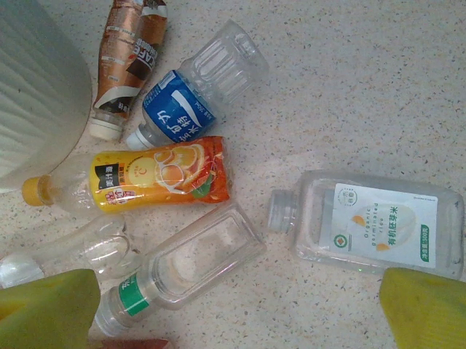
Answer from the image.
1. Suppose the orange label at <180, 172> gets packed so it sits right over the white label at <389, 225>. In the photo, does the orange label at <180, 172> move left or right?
Right
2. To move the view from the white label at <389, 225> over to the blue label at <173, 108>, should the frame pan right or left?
Left
